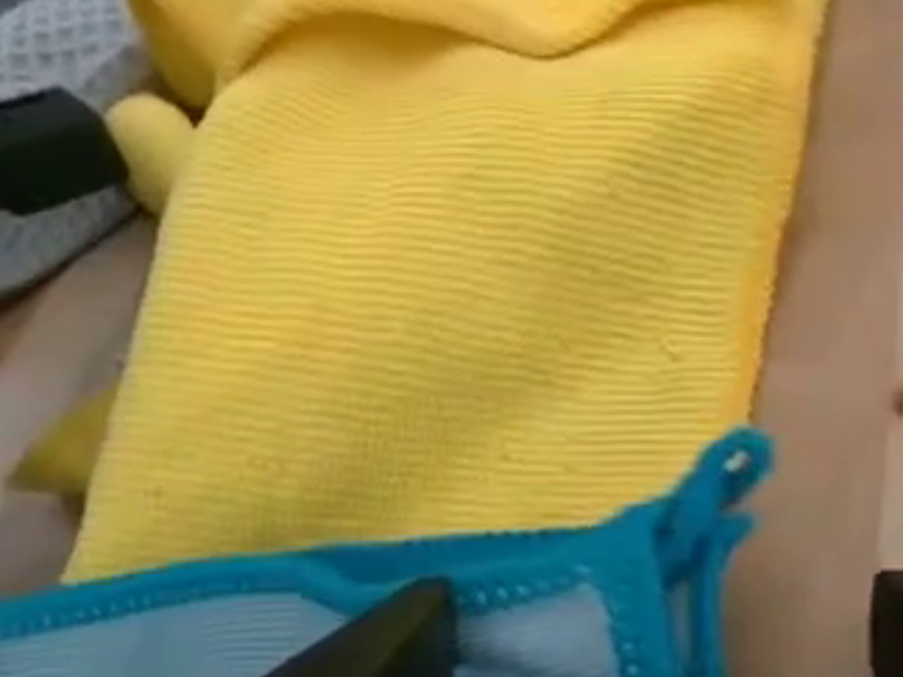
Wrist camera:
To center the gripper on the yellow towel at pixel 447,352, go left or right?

Going by the photo, left.

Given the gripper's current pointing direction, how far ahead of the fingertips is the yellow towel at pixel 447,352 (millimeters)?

The yellow towel at pixel 447,352: 32 mm.

